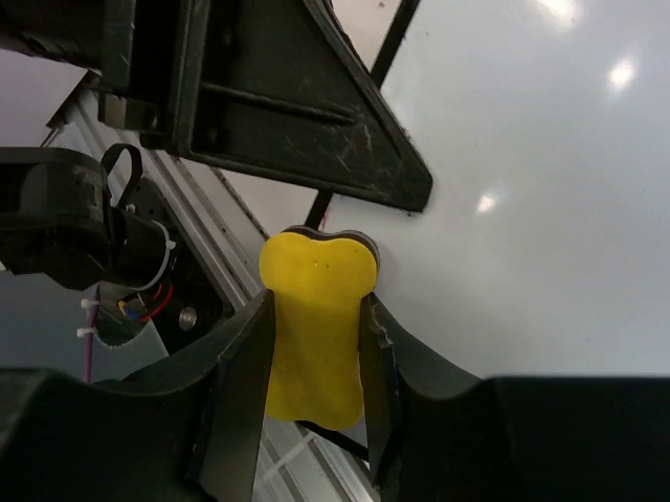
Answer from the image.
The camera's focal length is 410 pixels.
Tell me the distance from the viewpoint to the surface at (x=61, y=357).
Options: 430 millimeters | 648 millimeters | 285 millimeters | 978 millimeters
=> 430 millimeters
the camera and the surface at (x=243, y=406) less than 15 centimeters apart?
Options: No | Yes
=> Yes
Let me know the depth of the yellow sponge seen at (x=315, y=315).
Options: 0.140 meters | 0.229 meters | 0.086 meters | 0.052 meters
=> 0.140 meters
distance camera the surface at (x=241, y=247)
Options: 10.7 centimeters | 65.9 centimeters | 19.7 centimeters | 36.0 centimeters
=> 36.0 centimeters
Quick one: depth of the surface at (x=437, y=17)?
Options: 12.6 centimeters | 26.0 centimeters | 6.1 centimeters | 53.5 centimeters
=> 12.6 centimeters
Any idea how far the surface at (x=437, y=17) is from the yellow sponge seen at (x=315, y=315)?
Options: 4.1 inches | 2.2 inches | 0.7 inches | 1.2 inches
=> 4.1 inches
